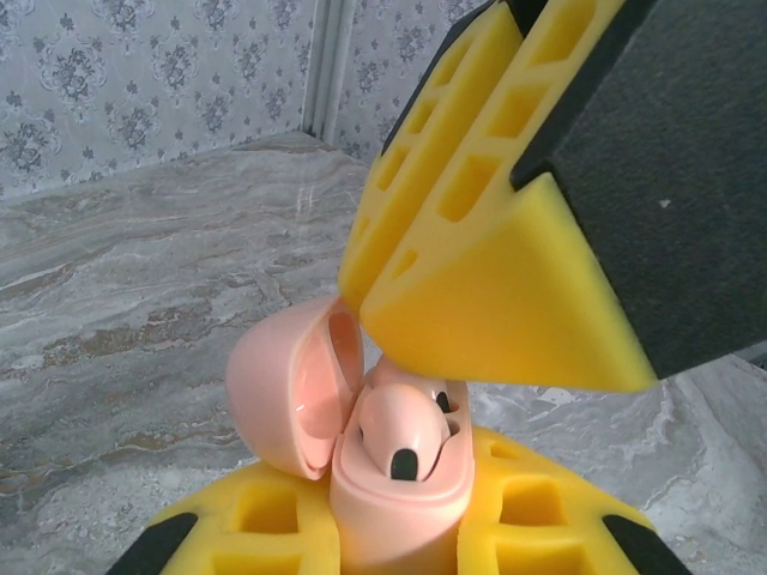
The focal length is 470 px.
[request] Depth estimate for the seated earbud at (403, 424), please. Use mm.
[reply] 63 mm
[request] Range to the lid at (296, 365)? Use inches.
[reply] 2.4 in
